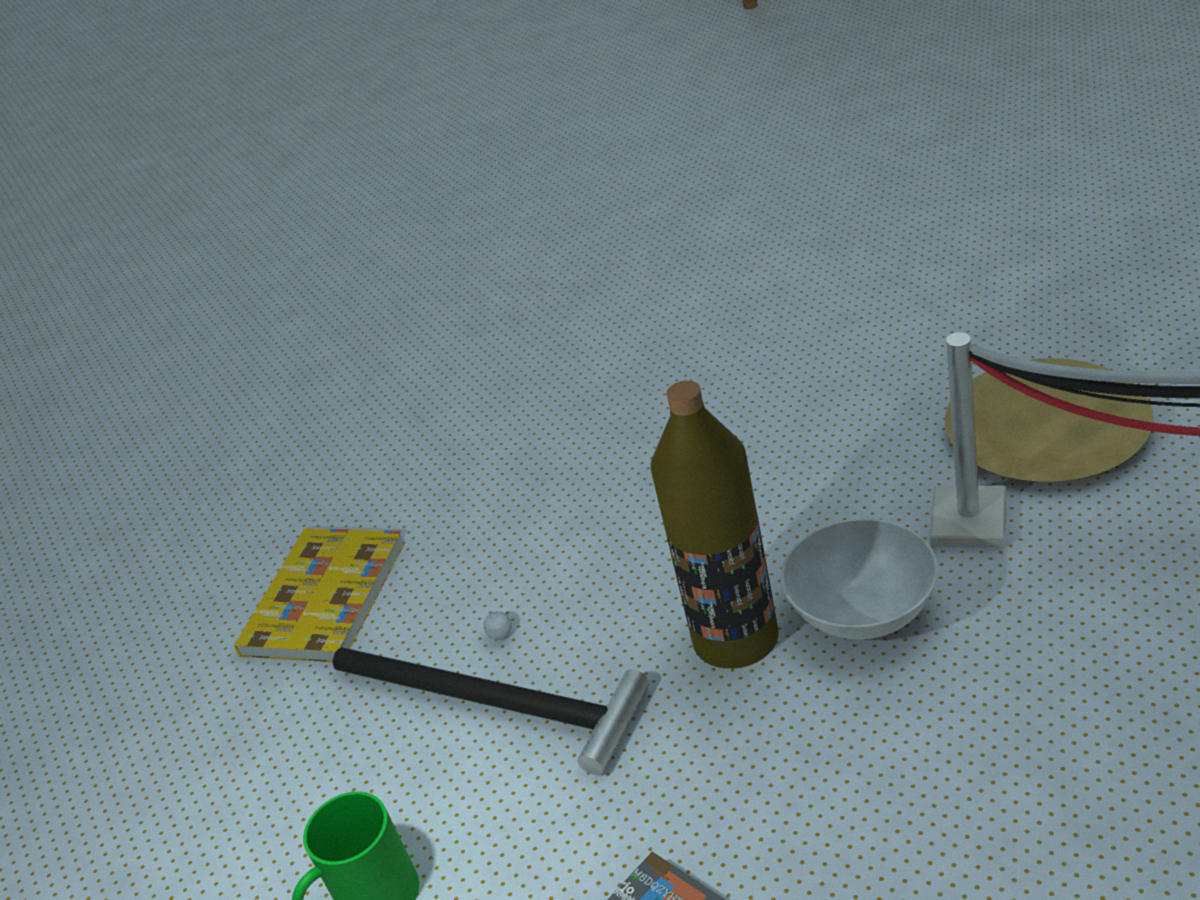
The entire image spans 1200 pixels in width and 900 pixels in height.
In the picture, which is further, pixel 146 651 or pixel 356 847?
pixel 146 651

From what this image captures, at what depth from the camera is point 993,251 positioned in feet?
6.053

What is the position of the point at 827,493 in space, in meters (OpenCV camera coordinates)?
(0.252, 0.048, 1.539)

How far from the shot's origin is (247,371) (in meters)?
2.002

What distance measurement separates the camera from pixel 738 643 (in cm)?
134.5

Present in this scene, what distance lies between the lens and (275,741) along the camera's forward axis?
1.418 m

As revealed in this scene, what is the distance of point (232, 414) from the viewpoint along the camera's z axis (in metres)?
1.921

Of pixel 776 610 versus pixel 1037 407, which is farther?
pixel 1037 407

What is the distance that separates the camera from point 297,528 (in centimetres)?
168.9

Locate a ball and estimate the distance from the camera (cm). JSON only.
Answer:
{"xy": [497, 625], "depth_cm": 144.7}

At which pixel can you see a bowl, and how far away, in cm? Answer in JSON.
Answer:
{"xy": [859, 577], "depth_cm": 142.0}

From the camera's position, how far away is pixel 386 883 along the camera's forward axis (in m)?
1.192

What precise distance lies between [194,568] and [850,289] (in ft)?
2.992

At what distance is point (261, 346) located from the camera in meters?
2.050

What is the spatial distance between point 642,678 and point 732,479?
0.243 metres

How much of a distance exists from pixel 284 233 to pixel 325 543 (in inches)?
34.36

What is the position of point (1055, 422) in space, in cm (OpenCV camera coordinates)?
(50.8, -3.1, 154.6)

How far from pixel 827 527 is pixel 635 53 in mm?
1466

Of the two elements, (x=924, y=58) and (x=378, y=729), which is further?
(x=924, y=58)
